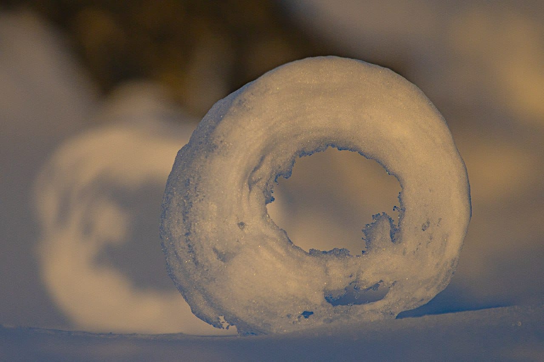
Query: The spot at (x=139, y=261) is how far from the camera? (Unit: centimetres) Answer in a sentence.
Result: The distance between the lens and the spot at (x=139, y=261) is 91.8 centimetres.
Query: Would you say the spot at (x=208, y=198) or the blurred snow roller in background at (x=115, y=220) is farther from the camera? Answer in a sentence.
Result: Between the blurred snow roller in background at (x=115, y=220) and the spot at (x=208, y=198), the one that lies farther from the camera is the blurred snow roller in background at (x=115, y=220).
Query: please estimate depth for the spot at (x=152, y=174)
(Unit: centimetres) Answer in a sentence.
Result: From the lens, the spot at (x=152, y=174) is about 92.7 centimetres away.
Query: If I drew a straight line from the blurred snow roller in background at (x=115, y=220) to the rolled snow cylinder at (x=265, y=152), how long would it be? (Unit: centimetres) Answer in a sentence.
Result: In the real scene, the blurred snow roller in background at (x=115, y=220) and the rolled snow cylinder at (x=265, y=152) are separated by 33.6 centimetres, point to point.
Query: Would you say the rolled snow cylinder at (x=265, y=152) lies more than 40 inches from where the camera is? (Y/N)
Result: N
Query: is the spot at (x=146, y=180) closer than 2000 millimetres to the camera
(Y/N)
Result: Y
